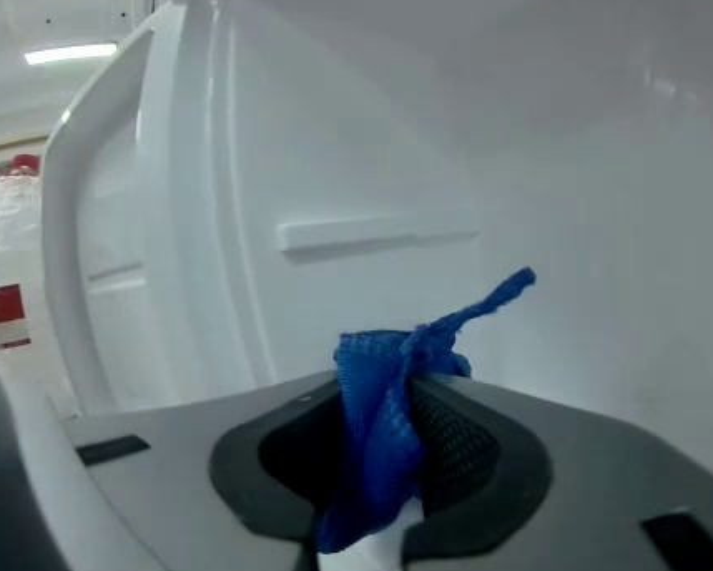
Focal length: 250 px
> Range to pixel (251,30)? I need it in centimeters.
From where the picture was taken, pixel (251,30) is about 8.7 centimetres away.
> Range to pixel (200,77)? I need it in centimeters.
From where the picture was taken, pixel (200,77) is about 8.8 centimetres away.
> Range to pixel (378,372)? I need it in centimeters.
From where the picture was taken, pixel (378,372) is about 9.7 centimetres away.
